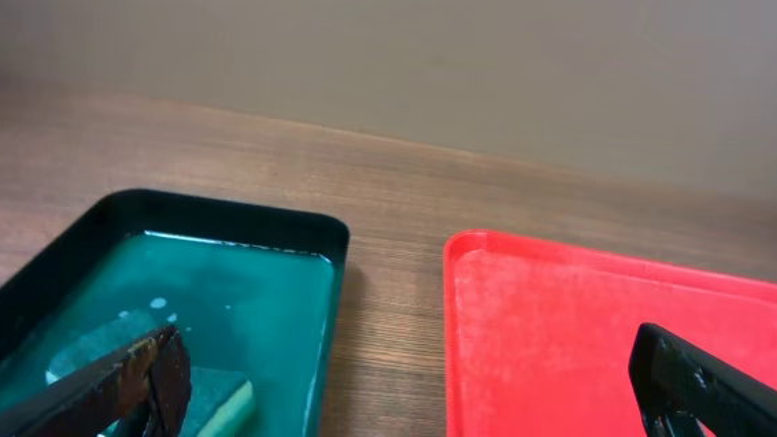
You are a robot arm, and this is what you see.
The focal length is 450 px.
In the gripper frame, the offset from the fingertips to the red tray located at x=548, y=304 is 4.6 inches to the right, 7.0 inches down and 8.8 inches forward.
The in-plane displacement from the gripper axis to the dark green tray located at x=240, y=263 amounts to 5.2 inches to the left and 5.1 inches down.
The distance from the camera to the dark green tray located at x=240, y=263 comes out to 13.6 inches.
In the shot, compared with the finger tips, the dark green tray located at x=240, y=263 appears higher.
